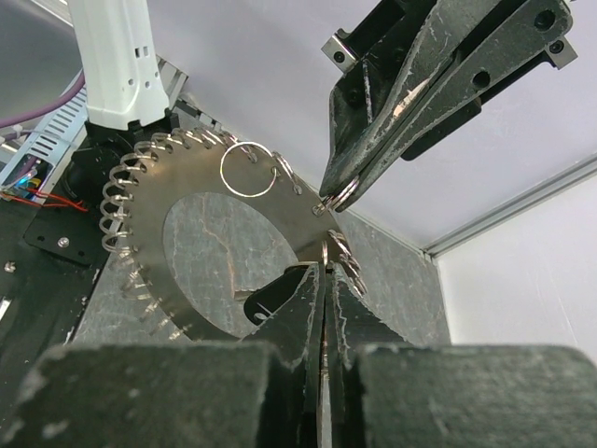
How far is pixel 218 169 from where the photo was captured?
172mm

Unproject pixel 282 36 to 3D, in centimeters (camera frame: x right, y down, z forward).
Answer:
(-2.5, -30.3, 65.7)

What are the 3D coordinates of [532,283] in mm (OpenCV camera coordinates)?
(487, 124, 801)

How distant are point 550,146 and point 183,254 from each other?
28.59 inches

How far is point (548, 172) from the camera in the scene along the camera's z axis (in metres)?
0.824

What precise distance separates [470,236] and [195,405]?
3.396 feet

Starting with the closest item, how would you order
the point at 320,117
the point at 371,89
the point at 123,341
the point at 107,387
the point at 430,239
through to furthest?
the point at 107,387 → the point at 371,89 → the point at 123,341 → the point at 320,117 → the point at 430,239

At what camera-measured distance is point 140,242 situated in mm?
198

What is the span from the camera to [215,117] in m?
0.787

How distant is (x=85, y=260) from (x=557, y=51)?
18.23 inches

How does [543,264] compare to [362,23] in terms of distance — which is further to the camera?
[543,264]

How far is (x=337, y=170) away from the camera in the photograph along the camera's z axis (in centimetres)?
16.3

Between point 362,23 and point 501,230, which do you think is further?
point 501,230

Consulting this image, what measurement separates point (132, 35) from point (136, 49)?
0.013 meters

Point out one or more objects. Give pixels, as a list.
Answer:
- keyring [124,233]

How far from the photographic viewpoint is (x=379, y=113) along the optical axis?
17.1cm

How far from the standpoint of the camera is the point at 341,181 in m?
0.158

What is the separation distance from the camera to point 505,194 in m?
0.885
